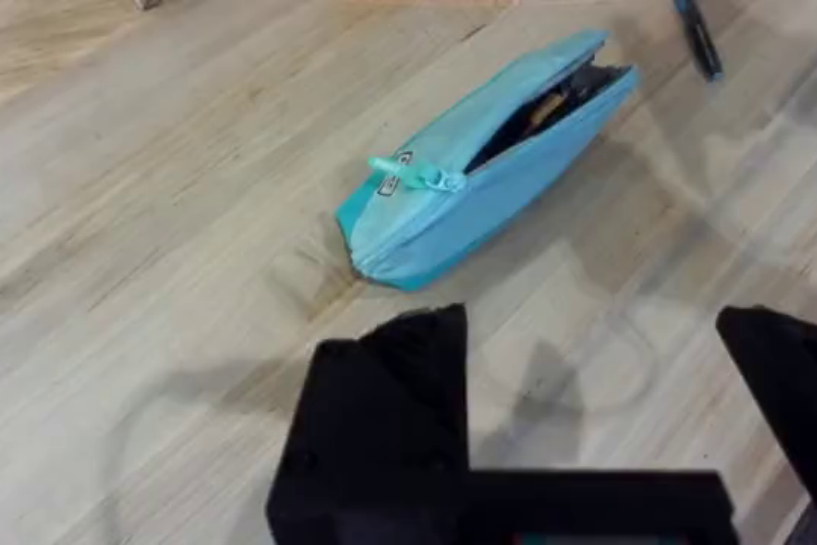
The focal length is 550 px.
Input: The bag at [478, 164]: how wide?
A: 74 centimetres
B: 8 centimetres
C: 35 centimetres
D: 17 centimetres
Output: B
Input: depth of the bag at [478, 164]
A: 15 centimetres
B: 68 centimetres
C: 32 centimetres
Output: C
